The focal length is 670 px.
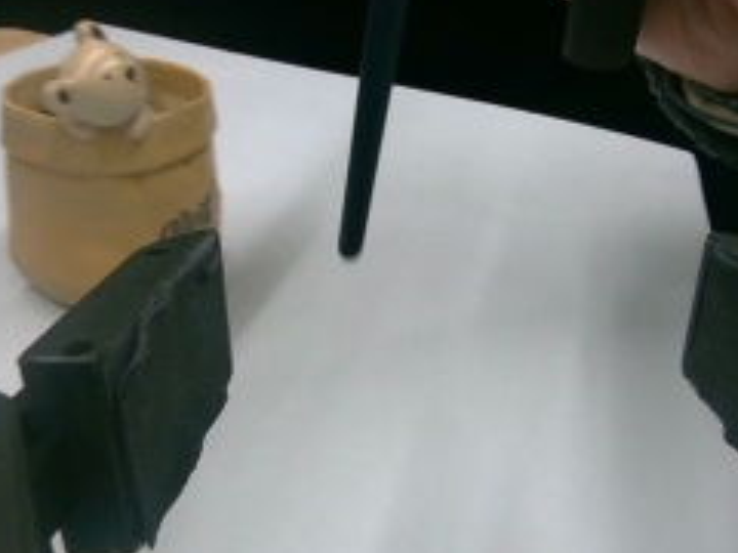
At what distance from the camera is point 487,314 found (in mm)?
297

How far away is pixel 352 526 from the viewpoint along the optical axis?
20.0 centimetres

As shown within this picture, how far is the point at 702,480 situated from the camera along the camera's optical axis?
22.6cm

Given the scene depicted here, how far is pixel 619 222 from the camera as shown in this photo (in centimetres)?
38.2

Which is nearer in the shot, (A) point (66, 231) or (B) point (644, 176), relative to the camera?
(A) point (66, 231)

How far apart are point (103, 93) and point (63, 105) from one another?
0.041 ft

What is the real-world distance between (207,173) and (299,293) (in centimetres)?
6.4

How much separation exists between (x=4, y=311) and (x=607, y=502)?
9.33 inches

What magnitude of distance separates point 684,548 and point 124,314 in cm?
19.4

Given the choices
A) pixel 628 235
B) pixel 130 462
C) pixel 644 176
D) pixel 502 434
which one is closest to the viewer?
pixel 130 462

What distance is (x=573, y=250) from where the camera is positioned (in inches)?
13.88

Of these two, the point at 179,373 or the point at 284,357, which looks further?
the point at 284,357

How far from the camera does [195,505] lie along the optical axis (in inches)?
7.98

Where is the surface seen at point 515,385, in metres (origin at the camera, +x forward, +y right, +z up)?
(0.260, 0.058, -0.043)

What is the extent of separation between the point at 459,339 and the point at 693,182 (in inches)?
10.17

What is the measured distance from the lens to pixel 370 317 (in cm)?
28.8

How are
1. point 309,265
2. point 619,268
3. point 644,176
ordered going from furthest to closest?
point 644,176
point 619,268
point 309,265

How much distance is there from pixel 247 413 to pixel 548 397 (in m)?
0.11

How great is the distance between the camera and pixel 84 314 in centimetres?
8.4

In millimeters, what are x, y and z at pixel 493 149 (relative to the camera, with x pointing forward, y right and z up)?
(454, 85, 87)

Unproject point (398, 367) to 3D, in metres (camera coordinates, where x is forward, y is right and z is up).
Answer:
(0.263, 0.012, -0.036)

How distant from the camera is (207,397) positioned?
10.2cm

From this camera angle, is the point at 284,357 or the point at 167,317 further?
the point at 284,357
